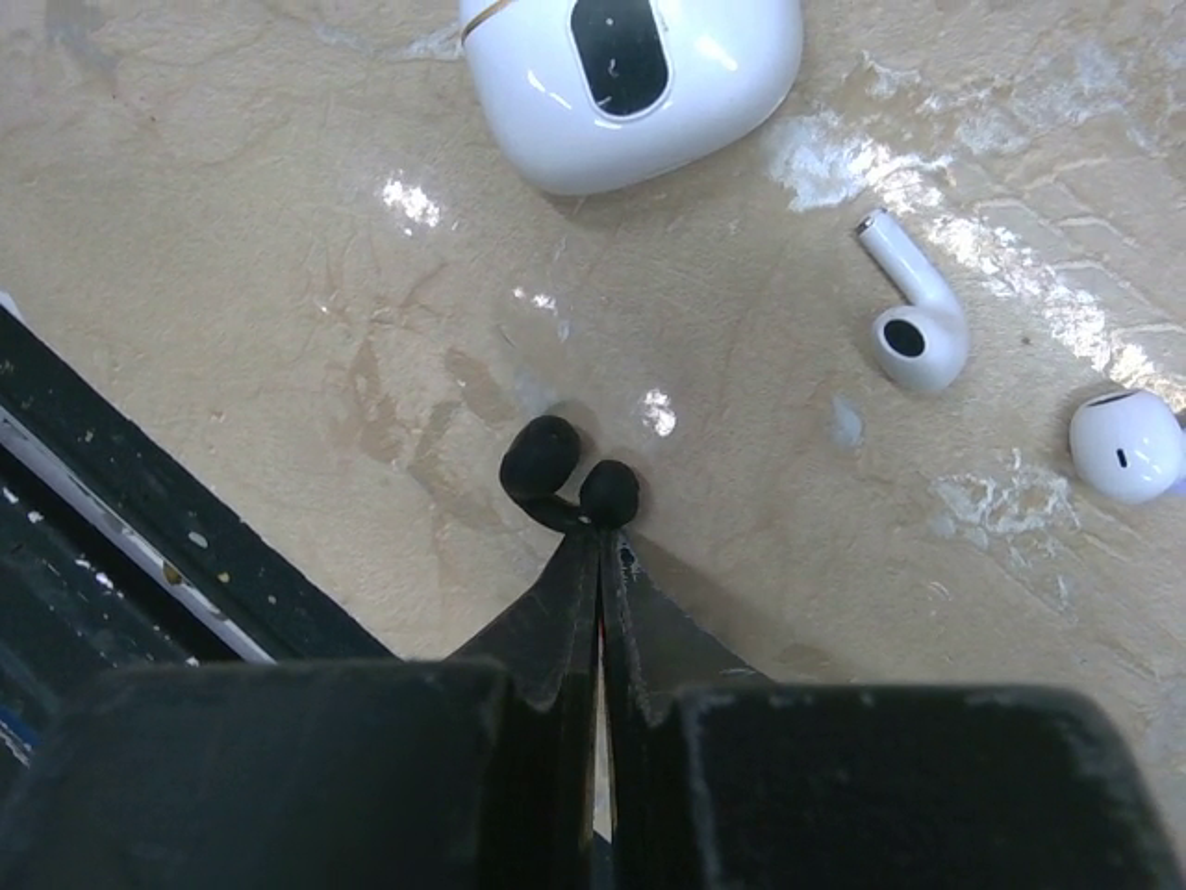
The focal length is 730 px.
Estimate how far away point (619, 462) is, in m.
0.148
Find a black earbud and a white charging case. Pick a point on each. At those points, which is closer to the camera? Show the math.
Black earbud: at (542, 458), depth ≈ 14.4 cm
White charging case: at (606, 93), depth ≈ 11.1 cm
Depths: 11.1 < 14.4
Closer: white charging case
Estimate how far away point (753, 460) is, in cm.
14.1
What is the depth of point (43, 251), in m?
0.174
